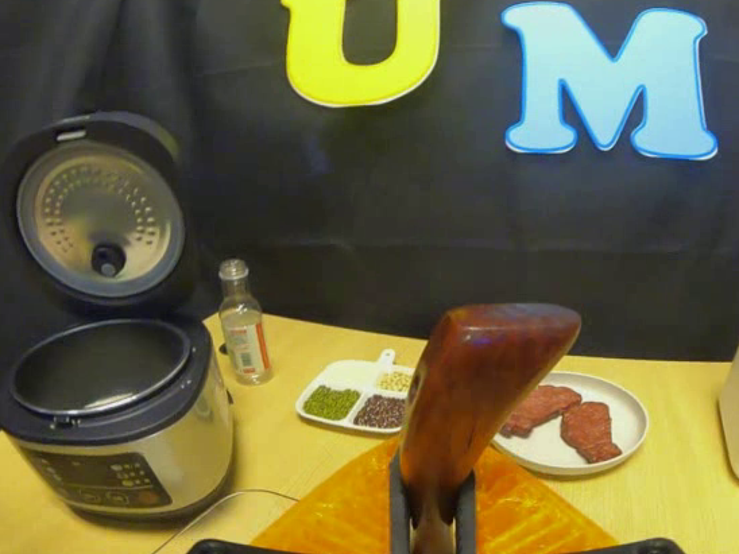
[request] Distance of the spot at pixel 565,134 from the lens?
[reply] Estimated at 62.3 cm.
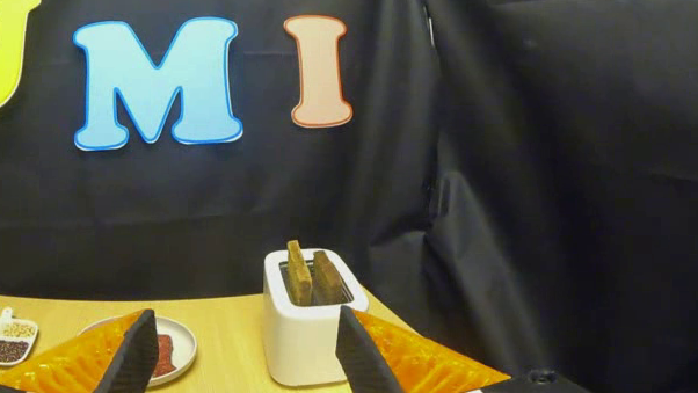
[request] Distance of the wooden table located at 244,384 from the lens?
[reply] Estimated at 46.2 cm.
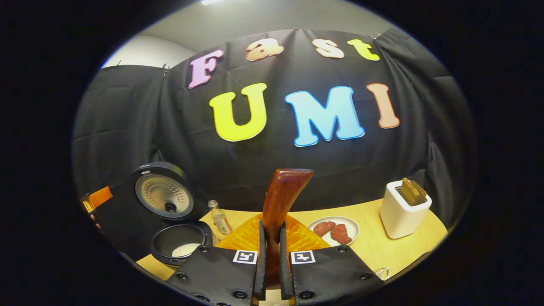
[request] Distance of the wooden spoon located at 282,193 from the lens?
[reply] Estimated at 8.6 cm.
